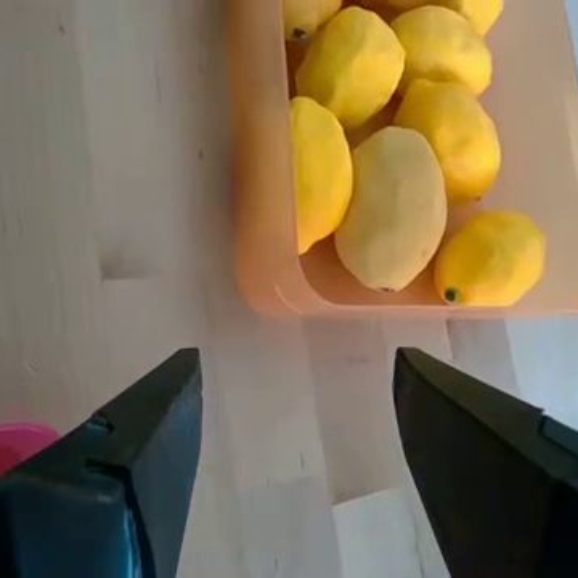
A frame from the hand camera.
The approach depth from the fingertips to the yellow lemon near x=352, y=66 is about 175 millimeters.
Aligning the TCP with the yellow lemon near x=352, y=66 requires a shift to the right.
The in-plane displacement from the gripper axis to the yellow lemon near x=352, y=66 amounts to 39 millimeters right and 68 millimeters up.
